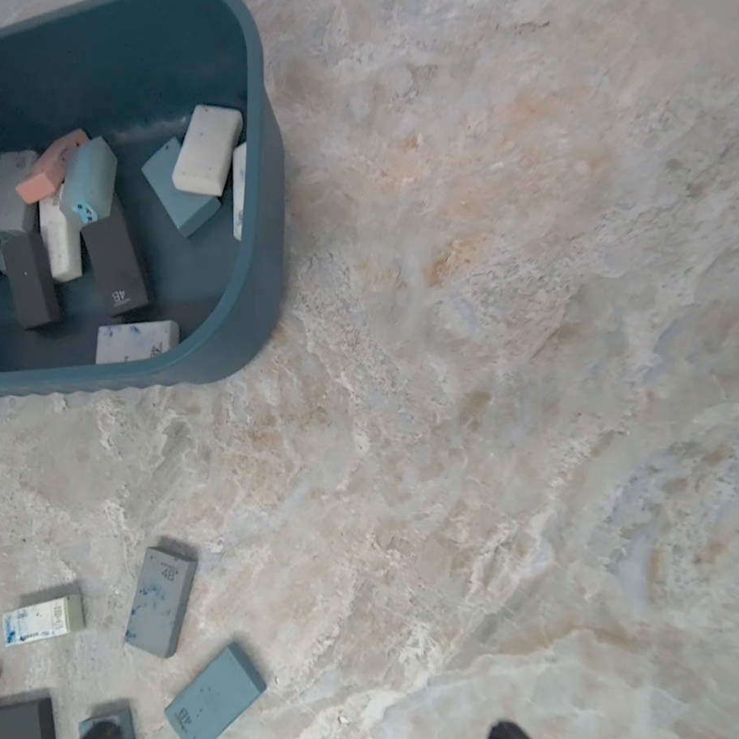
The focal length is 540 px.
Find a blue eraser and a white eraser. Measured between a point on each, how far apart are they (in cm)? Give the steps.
Blue eraser: pixel (227, 687), depth: about 24.5 cm
White eraser: pixel (201, 169), depth: about 26.8 cm
Gap across the image: about 22.9 cm
Depth gap = 26.8 - 24.5 = 2.3 cm
Straight-line distance = sqrt(gap across the image^2 + depth gap^2) = sqrt(22.9^2 + 2.3^2) = 23.0 cm
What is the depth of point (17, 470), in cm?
30.8
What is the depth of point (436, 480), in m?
0.237
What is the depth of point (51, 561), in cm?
29.4
